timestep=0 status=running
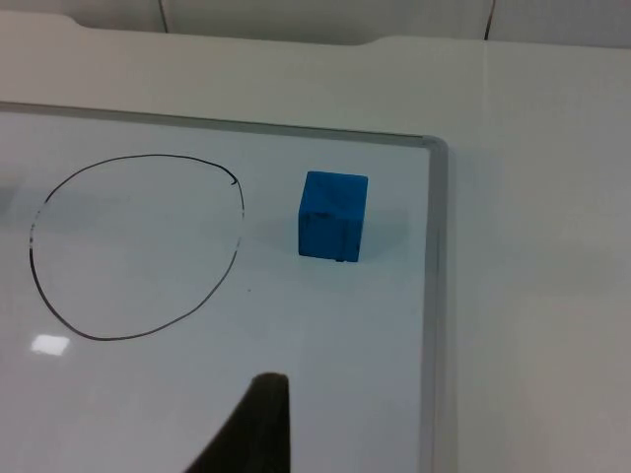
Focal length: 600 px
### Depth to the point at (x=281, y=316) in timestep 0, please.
About 45.4 cm.

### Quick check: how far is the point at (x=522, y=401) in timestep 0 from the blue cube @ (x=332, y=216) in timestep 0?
Roughly 18.6 cm in a straight line.

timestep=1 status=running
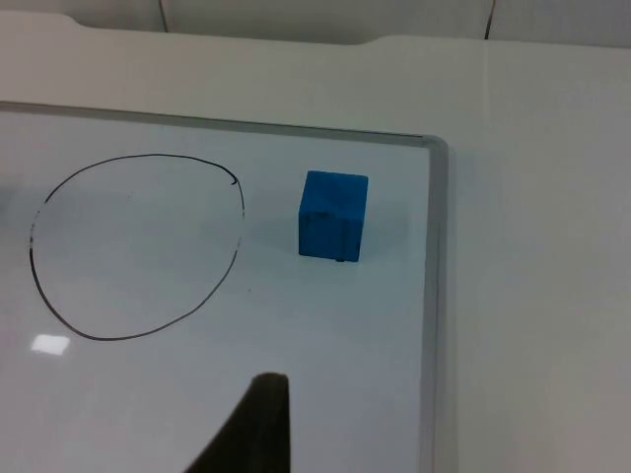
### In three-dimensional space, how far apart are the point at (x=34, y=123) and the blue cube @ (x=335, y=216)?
Estimated: 35.6 cm.

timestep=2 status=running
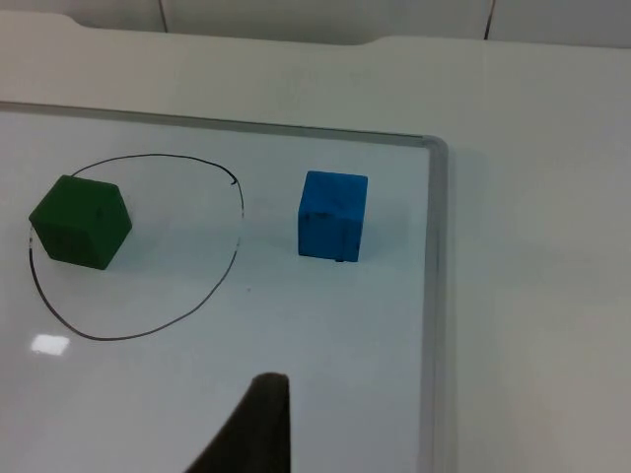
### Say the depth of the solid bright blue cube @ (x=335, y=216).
Maybe 45.2 cm.

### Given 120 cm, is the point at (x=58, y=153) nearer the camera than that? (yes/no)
Yes

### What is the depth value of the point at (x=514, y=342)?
44.2 cm.

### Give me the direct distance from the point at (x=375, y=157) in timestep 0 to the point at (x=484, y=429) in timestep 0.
Around 27.7 cm.

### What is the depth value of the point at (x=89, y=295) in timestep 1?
It's roughly 47.0 cm from the lens.

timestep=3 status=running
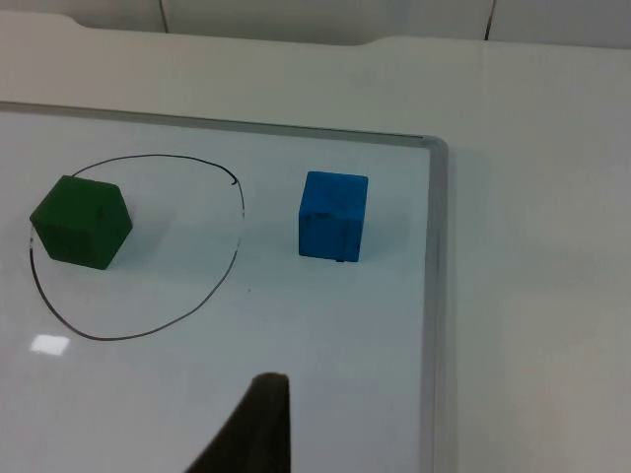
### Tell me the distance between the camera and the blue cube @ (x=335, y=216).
Roughly 45.2 cm from the viewpoint.

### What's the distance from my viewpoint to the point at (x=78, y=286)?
Estimated at 47.6 cm.

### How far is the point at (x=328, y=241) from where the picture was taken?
Maybe 47.3 cm.

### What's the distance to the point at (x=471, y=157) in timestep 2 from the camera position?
Around 57.9 cm.

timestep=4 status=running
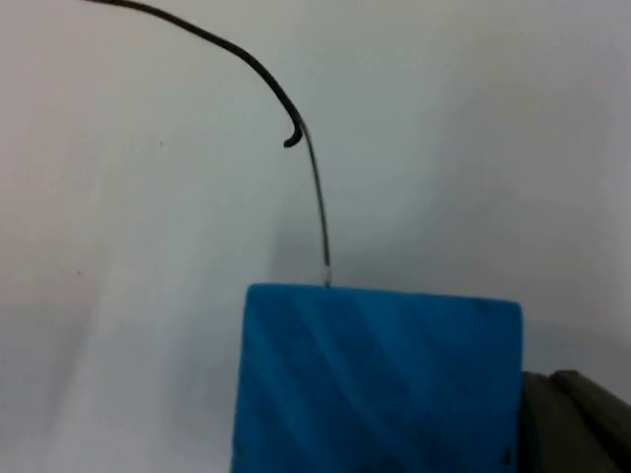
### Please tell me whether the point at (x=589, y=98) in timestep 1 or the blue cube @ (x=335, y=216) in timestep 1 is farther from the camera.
The farther one is the point at (x=589, y=98) in timestep 1.

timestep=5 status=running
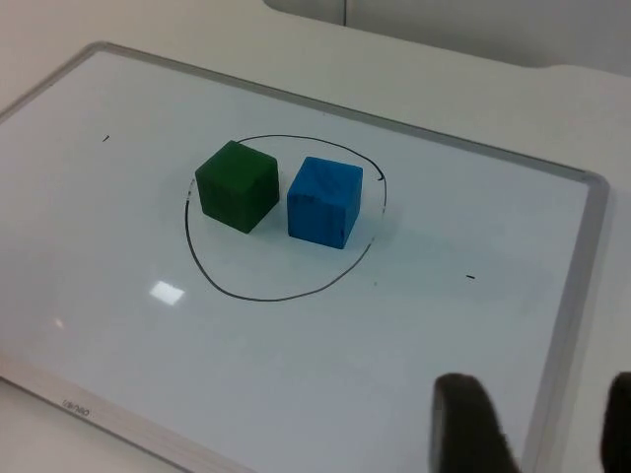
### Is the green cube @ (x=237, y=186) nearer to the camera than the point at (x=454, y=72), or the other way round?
The green cube @ (x=237, y=186), I think.

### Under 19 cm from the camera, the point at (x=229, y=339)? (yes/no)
No

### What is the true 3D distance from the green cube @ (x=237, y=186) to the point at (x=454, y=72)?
My estimate is 34.3 cm.

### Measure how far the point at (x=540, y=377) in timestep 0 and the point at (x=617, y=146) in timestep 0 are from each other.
approx 28.7 cm

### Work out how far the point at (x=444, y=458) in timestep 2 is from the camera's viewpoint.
Estimated at 38.3 cm.

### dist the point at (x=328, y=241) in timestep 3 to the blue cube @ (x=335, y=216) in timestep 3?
I get 2.8 cm.

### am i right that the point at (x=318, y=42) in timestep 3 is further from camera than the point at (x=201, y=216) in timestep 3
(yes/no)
Yes

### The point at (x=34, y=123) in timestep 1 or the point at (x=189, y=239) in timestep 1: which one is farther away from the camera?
That would be the point at (x=34, y=123) in timestep 1.

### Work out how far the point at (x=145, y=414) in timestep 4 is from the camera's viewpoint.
Roughly 16.0 cm from the viewpoint.

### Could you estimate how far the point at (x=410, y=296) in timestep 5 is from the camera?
About 47.1 cm from the camera.

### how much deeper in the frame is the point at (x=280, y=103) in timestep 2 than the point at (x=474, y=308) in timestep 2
Depth difference is 17.6 cm.

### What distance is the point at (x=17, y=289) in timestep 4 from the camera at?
16.6 cm or so.

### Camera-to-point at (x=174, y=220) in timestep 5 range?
The point at (x=174, y=220) in timestep 5 sits about 52.7 cm away.

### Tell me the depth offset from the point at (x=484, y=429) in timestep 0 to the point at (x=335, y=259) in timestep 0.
The point at (x=335, y=259) in timestep 0 is 9.1 cm farther back.

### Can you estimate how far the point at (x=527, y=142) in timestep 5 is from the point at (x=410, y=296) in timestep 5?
Straight line: 24.3 cm.

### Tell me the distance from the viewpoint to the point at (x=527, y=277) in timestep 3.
48.2 cm or so.

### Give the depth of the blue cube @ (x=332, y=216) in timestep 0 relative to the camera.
That's 45.2 cm.

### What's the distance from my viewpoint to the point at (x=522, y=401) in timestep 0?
Approximately 41.1 cm.

